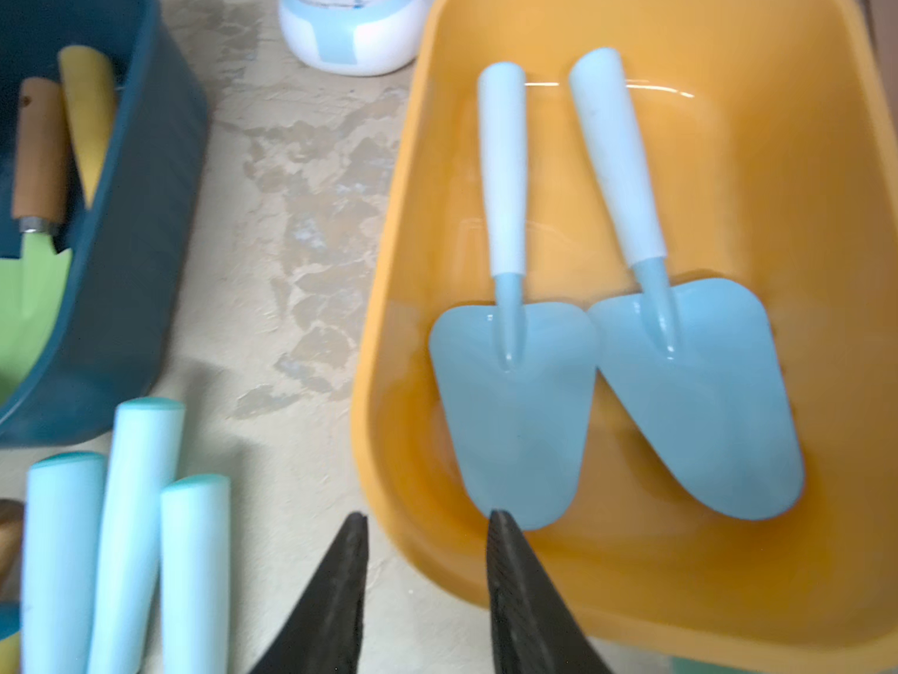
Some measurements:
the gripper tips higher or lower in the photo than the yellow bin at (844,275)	Lower.
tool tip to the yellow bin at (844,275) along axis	6.7 cm.
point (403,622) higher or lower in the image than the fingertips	Lower.
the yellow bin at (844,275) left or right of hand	Right.
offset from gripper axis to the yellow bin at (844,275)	Right 14.4 cm, up 3.9 cm.
